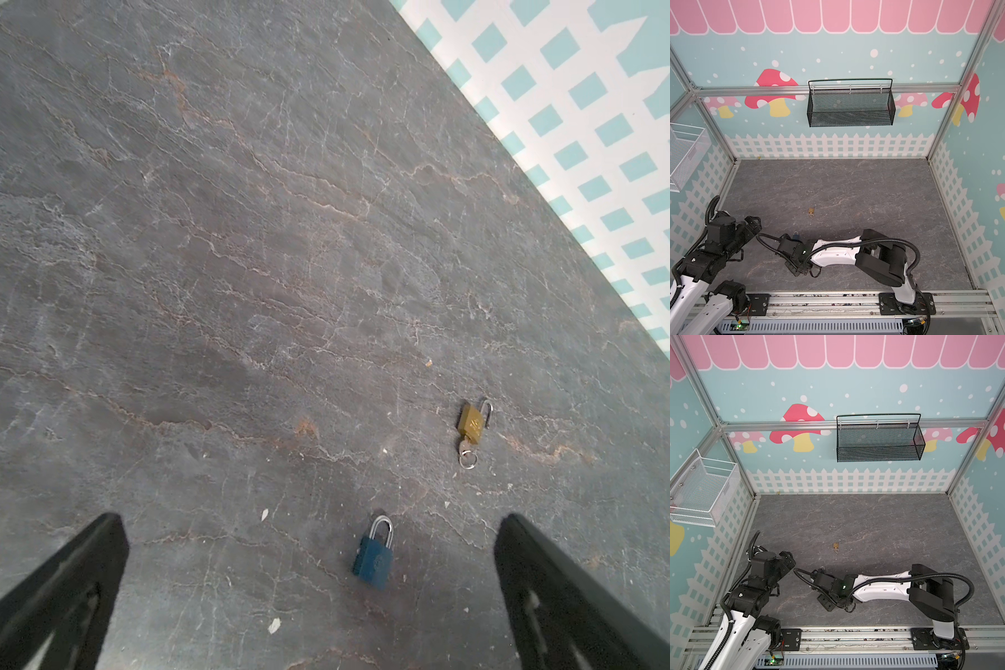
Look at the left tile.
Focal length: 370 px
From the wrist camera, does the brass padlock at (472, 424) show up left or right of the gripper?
Hmm, right.
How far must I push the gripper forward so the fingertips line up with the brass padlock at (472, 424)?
20.2cm or so.
